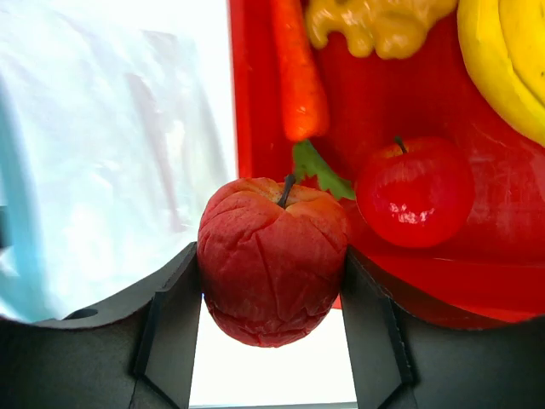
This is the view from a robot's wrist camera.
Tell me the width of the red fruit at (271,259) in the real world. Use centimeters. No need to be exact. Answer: About 5 cm.
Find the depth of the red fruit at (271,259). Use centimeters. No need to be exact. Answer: About 11 cm.
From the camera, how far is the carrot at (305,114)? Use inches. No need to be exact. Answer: About 10 in.
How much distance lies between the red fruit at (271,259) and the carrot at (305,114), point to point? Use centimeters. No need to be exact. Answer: About 18 cm.
